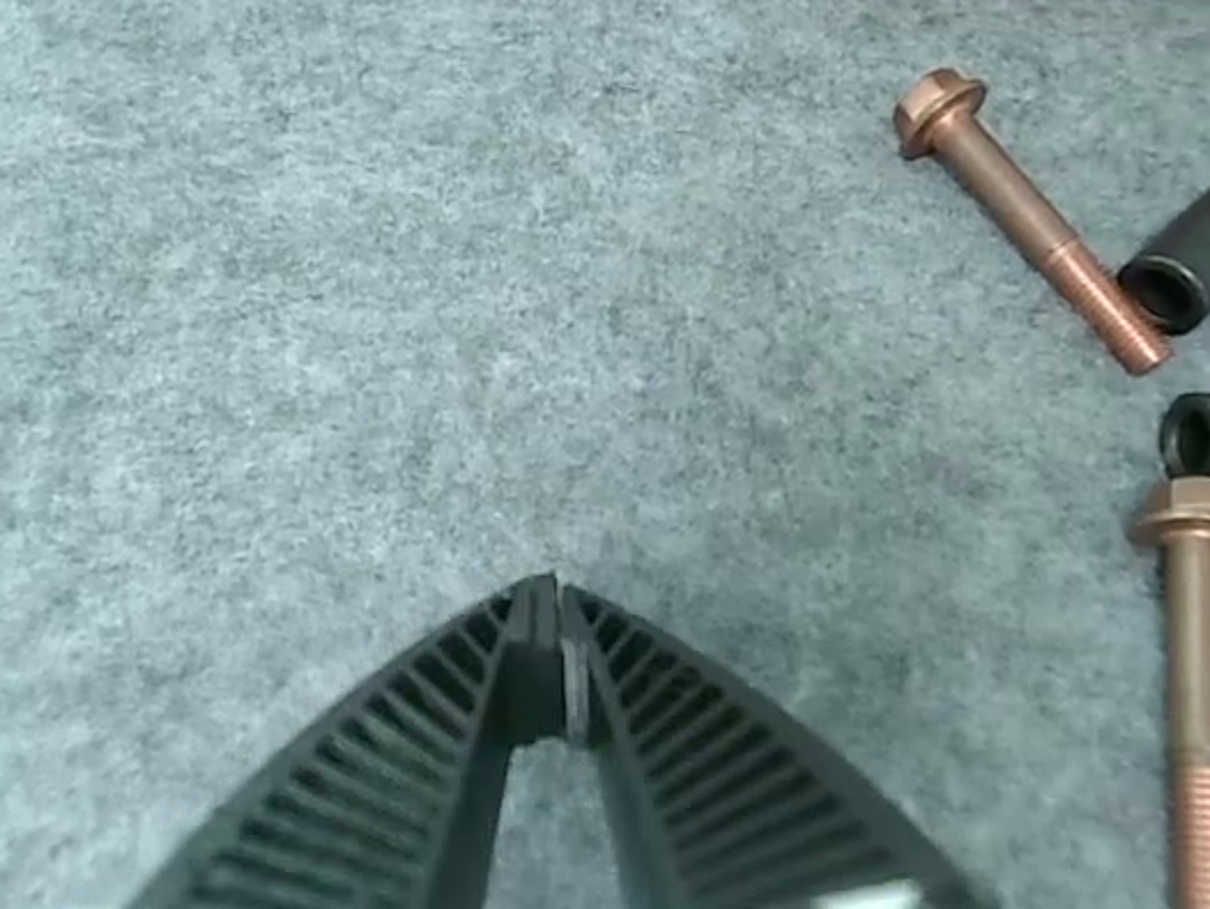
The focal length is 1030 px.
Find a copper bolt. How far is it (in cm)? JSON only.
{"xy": [935, 118], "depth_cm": 21.5}
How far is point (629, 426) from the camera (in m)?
0.191
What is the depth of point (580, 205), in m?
0.213
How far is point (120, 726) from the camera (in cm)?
16.1
